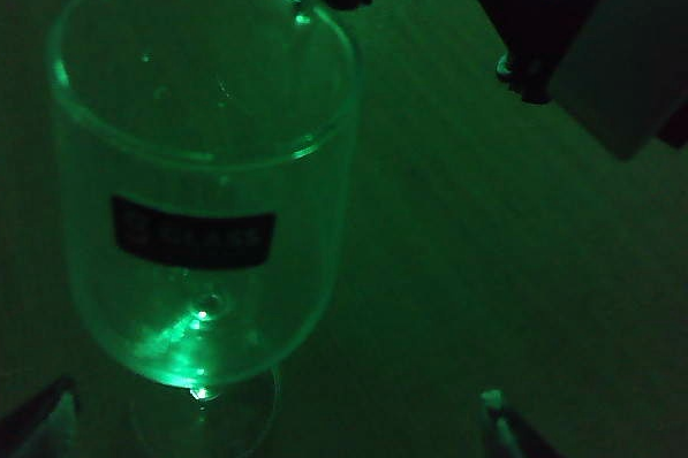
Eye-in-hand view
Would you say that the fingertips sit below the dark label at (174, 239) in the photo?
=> Yes.
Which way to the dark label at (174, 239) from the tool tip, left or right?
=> Left.
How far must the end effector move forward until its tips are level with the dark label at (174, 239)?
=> 0.012 m.
